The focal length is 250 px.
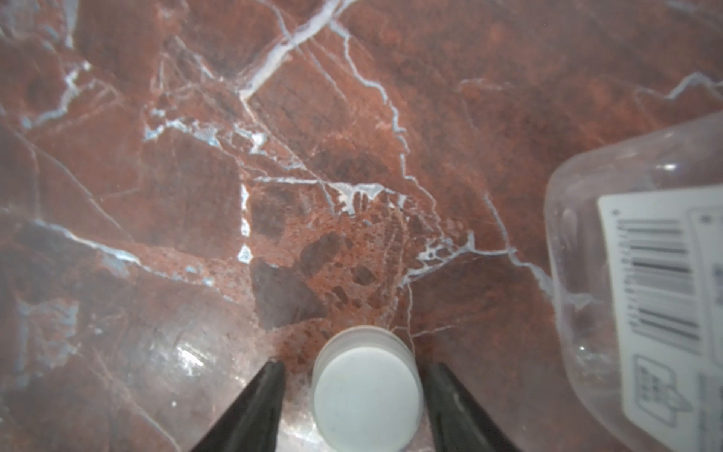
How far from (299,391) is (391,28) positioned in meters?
0.133

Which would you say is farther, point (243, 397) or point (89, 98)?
point (89, 98)

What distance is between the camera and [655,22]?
0.305 ft

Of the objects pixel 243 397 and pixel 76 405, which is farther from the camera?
pixel 76 405

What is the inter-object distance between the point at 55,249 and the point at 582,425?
0.213 metres

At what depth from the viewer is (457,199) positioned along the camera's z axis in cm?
9.6

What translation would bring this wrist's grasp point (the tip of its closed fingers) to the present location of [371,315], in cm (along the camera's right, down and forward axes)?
(0.6, -1.9, 0.2)

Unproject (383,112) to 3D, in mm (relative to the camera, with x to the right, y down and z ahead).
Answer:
(11, -40, 95)

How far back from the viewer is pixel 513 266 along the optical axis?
96 mm

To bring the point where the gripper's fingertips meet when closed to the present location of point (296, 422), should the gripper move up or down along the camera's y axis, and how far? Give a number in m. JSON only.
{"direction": "down", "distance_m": 0.020}

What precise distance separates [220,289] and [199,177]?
40 mm

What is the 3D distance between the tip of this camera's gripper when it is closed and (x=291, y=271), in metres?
0.043

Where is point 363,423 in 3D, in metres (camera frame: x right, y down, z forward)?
(0.004, 0.064, 0.089)

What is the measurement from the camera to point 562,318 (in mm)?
92

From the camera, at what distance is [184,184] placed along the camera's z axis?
0.315 feet

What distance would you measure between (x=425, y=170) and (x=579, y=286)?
0.203 feet

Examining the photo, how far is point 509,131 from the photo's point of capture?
95mm

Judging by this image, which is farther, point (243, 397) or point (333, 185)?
point (333, 185)

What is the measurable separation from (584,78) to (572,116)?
1.4 centimetres

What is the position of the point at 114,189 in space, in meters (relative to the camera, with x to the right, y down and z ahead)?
(-0.091, -0.014, 0.096)

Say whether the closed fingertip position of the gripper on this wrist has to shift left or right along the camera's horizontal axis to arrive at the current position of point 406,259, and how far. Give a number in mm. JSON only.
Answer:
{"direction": "right", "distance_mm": 20}

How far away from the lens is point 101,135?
0.096m

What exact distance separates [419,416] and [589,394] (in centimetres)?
6.6

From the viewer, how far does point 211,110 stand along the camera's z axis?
95 mm

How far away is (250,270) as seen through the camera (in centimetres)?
9.7
